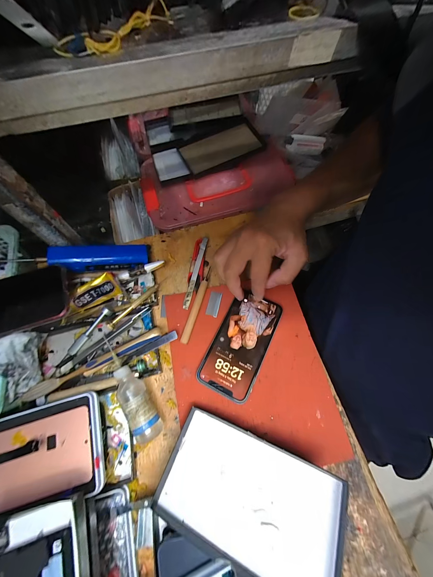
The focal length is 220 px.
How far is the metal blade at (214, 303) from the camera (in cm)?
34.0
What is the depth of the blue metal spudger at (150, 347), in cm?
30.8
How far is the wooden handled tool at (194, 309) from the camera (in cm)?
33.6
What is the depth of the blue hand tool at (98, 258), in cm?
33.2
